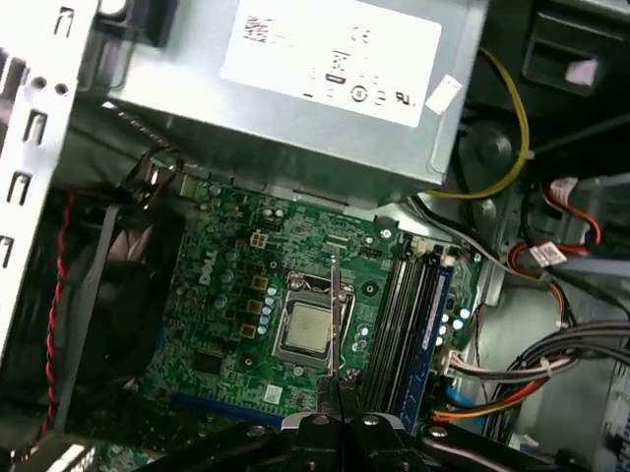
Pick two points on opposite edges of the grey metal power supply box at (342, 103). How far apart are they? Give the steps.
Physical span ≈ 12.8 cm
Edges: (133, 103), (462, 103)
Apparent span = 462 - 133 = 329 px
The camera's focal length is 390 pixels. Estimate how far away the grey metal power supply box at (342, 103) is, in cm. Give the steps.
Distance from the camera = focal length × physical span / apparent span = 390 × 12.8 / 329 = 15.2 cm
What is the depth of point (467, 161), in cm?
30.9
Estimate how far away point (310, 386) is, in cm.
29.5
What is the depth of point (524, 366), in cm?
25.5
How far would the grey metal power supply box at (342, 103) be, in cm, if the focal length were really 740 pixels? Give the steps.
Distance from the camera = focal length × physical span / apparent span = 740 × 12.8 / 329 = 28.8 cm
